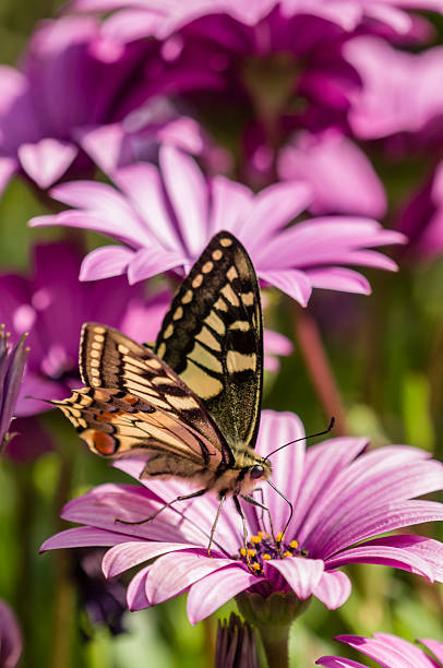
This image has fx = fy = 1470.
How long is it, the osteospermum flower @ x=210, y=209?
2.7 in
